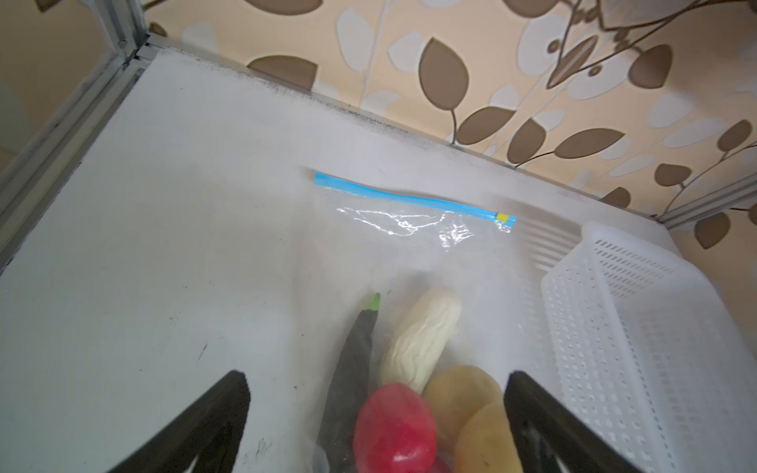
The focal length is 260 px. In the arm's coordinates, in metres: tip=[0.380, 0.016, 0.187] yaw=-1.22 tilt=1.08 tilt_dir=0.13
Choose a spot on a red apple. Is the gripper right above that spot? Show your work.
Red apple: pixel (395, 427)
Going straight down, the gripper lands at: (302, 406)
Gap right in the image ≈ 0.049 m
Gap up in the image ≈ -0.014 m
Image right, in the arm's axes = (cos(yaw), sin(yaw)) = (cos(-1.22), sin(-1.22)) = (0.344, -0.939)
Image up, in the arm's axes = (-sin(yaw), cos(yaw)) = (0.939, 0.344)
Move = gap right × image right + gap up × image up = 0.049 × (0.344, -0.939) + (-0.014) × (0.939, 0.344) = (0.004, -0.051) m
New position = tip + move = (0.380, 0.016) + (0.004, -0.051) = (0.384, -0.035) m
Length of the move = √(0.004² + (-0.051)²) = 0.051 m
Lined up (within 0.02 m)? 0.051 ≥ 0.02, so no
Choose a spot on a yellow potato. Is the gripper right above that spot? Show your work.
Yellow potato: pixel (455, 395)
Going straight down, the gripper lands at: (302, 406)
Gap right in the image ≈ 0.123 m
Gap up in the image ≈ 0.006 m
Image right, in the arm's axes = (cos(yaw), sin(yaw)) = (cos(-1.22), sin(-1.22)) = (0.344, -0.939)
Image up, in the arm's axes = (-sin(yaw), cos(yaw)) = (0.939, 0.344)
Move = gap right × image right + gap up × image up = 0.123 × (0.344, -0.939) + 0.006 × (0.939, 0.344) = (0.048, -0.113) m
New position = tip + move = (0.380, 0.016) + (0.048, -0.113) = (0.428, -0.097) m
Length of the move = √(0.048² + (-0.113)²) = 0.123 m
Lined up (within 0.02 m)? 0.123 ≥ 0.02, so no
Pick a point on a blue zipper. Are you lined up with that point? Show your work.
Blue zipper: pixel (324, 181)
Going straight down, the gripper lands at: (302, 406)
Gap right in the image ≈ -0.007 m (measured parallel to the ground, though from here the point appears right of the landing spot)
Gap up in the image ≈ 0.223 m
Image right, in the arm's axes = (cos(yaw), sin(yaw)) = (cos(-1.22), sin(-1.22)) = (0.344, -0.939)
Image up, in the arm's axes = (-sin(yaw), cos(yaw)) = (0.939, 0.344)
Move = gap right × image right + gap up × image up = -0.007 × (0.344, -0.939) + 0.223 × (0.939, 0.344) = (0.207, 0.083) m
New position = tip + move = (0.380, 0.016) + (0.207, 0.083) = (0.587, 0.099) m
Length of the move = √(0.207² + 0.083²) = 0.223 m
Lined up (within 0.02 m)? 0.223 ≥ 0.02, so no
